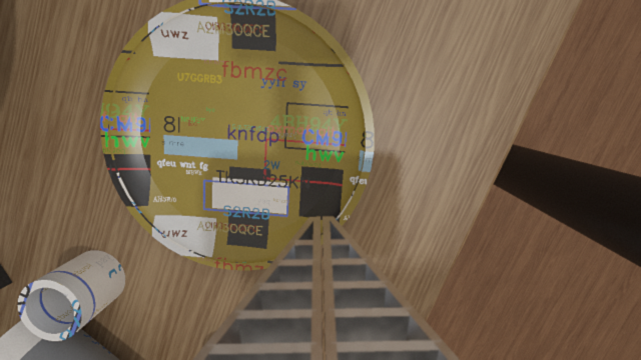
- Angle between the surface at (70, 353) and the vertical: 13 degrees
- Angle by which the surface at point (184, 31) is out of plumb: 66 degrees
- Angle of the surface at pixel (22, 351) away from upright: 42 degrees
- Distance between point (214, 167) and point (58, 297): 12 cm
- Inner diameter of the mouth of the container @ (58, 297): 3 cm
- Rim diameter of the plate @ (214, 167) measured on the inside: 14 cm
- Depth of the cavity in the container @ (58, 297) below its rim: 4 cm
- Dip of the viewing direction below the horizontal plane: 78 degrees
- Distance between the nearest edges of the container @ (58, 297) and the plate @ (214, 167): 3 cm
